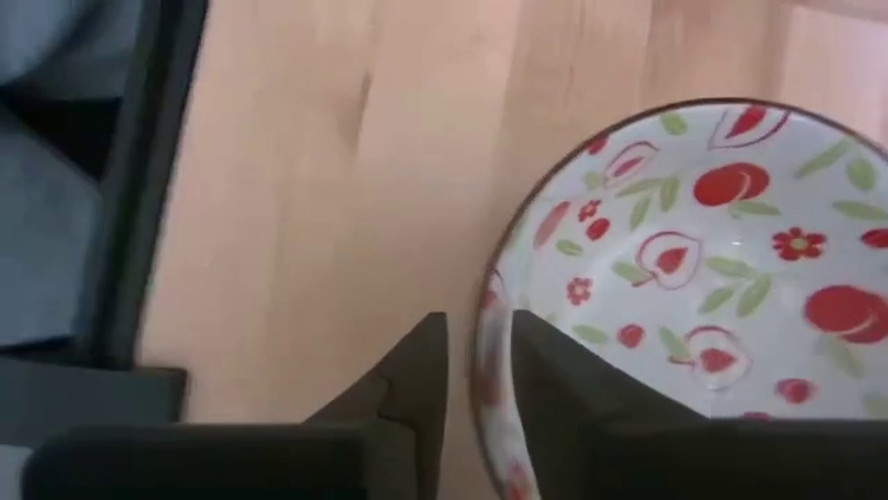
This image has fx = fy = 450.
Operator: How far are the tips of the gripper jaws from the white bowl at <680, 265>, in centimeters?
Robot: I estimate 7.2 centimeters.
